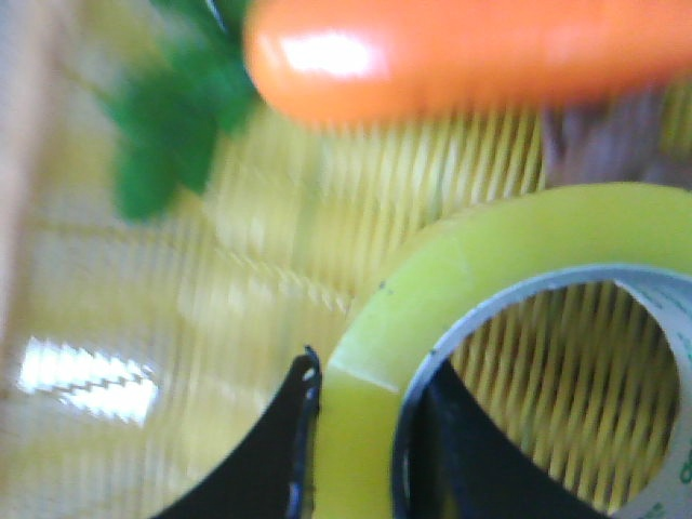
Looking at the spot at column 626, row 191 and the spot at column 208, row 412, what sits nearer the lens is the spot at column 626, row 191.
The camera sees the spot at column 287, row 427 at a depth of 8 centimetres.
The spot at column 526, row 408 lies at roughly 20 centimetres from the camera.
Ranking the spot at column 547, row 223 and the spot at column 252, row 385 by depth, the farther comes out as the spot at column 252, row 385.
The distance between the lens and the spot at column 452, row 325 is 8 centimetres.
